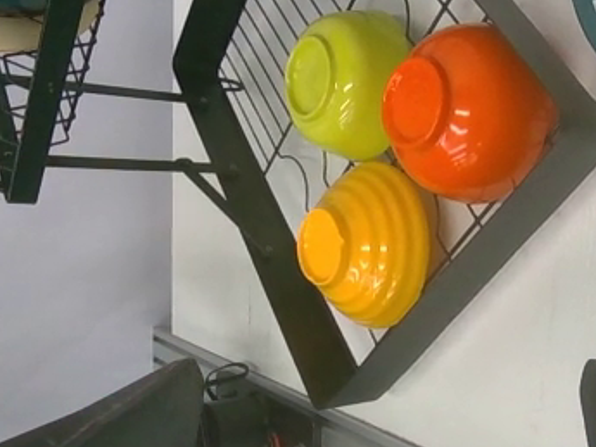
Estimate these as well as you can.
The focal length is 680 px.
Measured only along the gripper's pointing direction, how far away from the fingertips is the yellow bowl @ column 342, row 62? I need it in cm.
33.0 cm forward.

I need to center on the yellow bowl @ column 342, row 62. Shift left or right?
That's left.

